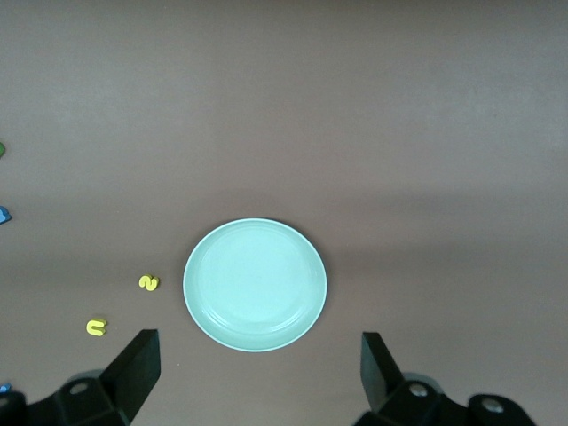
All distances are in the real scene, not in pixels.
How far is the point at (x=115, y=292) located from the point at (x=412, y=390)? 0.494 m
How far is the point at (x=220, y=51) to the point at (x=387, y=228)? 0.327 m
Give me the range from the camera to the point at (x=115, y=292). 0.501 m
